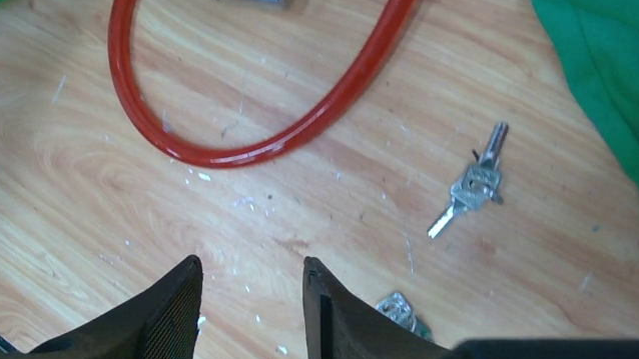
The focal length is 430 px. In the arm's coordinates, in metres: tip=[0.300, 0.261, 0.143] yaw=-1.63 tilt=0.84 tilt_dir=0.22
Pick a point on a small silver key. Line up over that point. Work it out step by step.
Small silver key: at (473, 190)
Where the gripper would land: (319, 228)
Gap right in the image ≈ 0.086 m
Gap up in the image ≈ 0.024 m
Image right, in the arm's axes = (cos(yaw), sin(yaw)) = (cos(-1.63), sin(-1.63)) = (-0.059, -0.998)
Image up, in the arm's axes = (-sin(yaw), cos(yaw)) = (0.998, -0.059)
Move = gap right * image right + gap up * image up = 0.086 * (-0.059, -0.998) + 0.024 * (0.998, -0.059) = (0.019, -0.087) m
Target = tip + move = (0.300, 0.261) + (0.019, -0.087) = (0.319, 0.174) m
Length of the move = sqrt(0.019^2 + (-0.087)^2) = 0.089 m
Lined up to begin with (within 0.02 m)? 0.089 >= 0.02, so no
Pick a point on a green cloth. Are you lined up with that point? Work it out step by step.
Green cloth: at (618, 23)
Where the gripper would land: (319, 228)
Gap right in the image ≈ 0.145 m
Gap up in the image ≈ 0.104 m
Image right, in the arm's axes = (cos(yaw), sin(yaw)) = (cos(-1.63), sin(-1.63)) = (-0.059, -0.998)
Image up, in the arm's axes = (-sin(yaw), cos(yaw)) = (0.998, -0.059)
Move = gap right * image right + gap up * image up = 0.145 * (-0.059, -0.998) + 0.104 * (0.998, -0.059) = (0.095, -0.151) m
Target = tip + move = (0.300, 0.261) + (0.095, -0.151) = (0.395, 0.110) m
Length of the move = sqrt(0.095^2 + (-0.151)^2) = 0.178 m
Lined up (within 0.02 m)? 0.178 >= 0.02, so no
